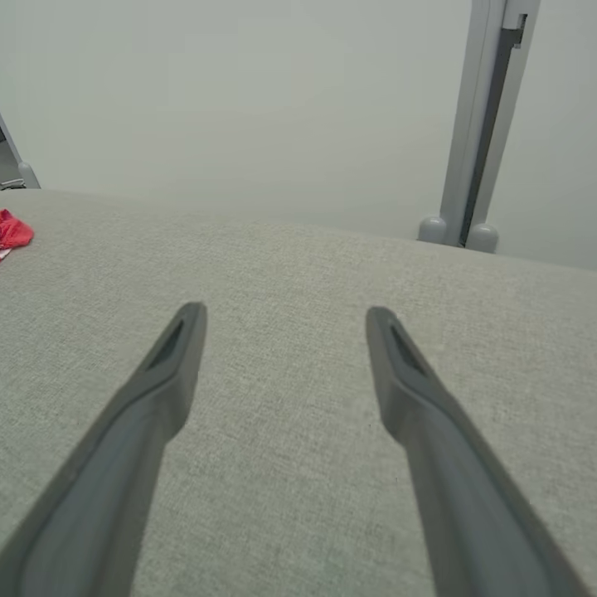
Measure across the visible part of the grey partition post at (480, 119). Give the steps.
Actual size ≈ 6.5 cm
Edge pixels: (456, 114), (509, 127)
Size in pixels = √((509 − 456)² + (127 − 114)²) = 55 px
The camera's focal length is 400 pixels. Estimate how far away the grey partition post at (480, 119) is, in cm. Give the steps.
Depth = focal length × actual size ÷ size in pixels = 400 × 6.5 ÷ 55 = 47.3 cm
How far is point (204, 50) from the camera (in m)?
0.61
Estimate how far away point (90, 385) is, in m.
0.23
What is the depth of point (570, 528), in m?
0.15
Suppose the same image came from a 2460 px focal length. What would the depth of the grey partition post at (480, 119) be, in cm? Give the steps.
Depth = focal length × actual size ÷ size in pixels = 2460 × 6.5 ÷ 55 = 290.7 cm
